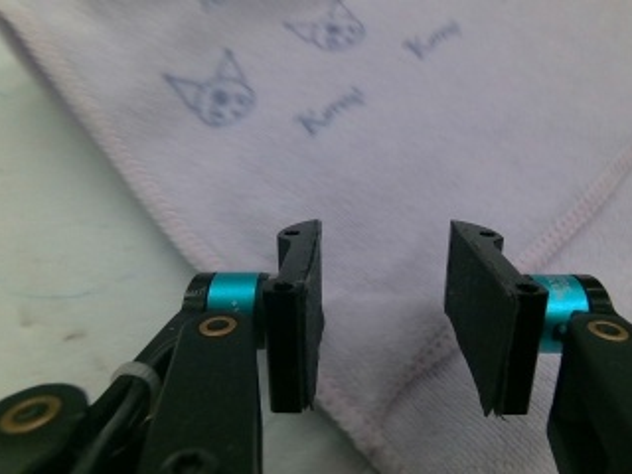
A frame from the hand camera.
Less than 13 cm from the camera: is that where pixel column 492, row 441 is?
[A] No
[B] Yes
B

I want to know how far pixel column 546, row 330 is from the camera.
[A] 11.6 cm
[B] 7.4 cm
B

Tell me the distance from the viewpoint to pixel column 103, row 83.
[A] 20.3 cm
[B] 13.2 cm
B

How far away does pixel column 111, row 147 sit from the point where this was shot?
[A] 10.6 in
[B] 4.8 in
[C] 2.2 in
B

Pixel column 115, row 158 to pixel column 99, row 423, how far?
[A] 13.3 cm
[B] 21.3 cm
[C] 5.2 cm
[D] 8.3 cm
D

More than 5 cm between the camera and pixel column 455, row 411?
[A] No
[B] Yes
B

